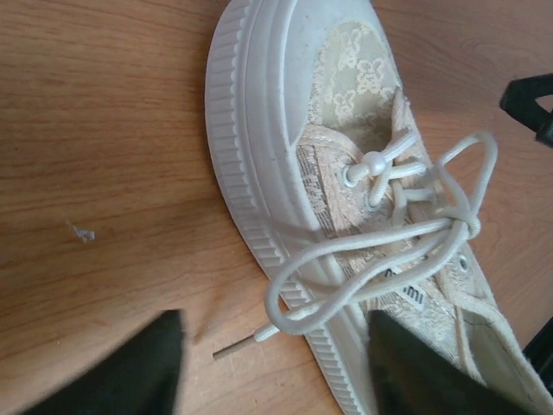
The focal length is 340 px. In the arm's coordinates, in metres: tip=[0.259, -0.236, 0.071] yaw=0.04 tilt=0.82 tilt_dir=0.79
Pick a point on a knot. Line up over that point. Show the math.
Knot: at (471, 224)
Going straight down, the gripper lands at: (189, 301)
Gap right in the image: about 0.084 m
Gap up in the image: about 0.031 m
Image right, in the arm's axes = (cos(yaw), sin(yaw)) = (cos(0.04), sin(0.04)) = (0.999, 0.040)
Image up, in the arm's axes = (-sin(yaw), cos(yaw)) = (-0.040, 0.999)
Move = gap right * image right + gap up * image up = 0.084 * (0.999, 0.040) + 0.031 * (-0.040, 0.999) = (0.083, 0.034) m
Target = tip + move = (0.259, -0.236) + (0.083, 0.034) = (0.342, -0.202) m
Distance to move = sqrt(0.083^2 + 0.034^2) = 0.090 m
Lined up before the move (within 0.02 m)? 0.090 >= 0.02, so no
